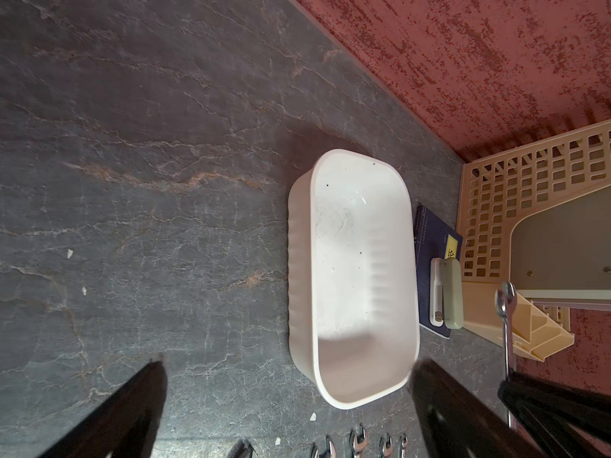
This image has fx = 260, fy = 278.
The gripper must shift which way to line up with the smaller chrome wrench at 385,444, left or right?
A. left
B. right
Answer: B.
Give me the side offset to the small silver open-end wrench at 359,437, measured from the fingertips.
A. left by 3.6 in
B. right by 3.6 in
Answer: B.
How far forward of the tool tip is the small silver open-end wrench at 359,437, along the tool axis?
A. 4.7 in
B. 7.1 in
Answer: A.
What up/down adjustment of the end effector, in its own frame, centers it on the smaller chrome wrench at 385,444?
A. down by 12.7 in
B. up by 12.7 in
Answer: A.
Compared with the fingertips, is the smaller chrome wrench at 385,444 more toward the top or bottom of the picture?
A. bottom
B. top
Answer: A.
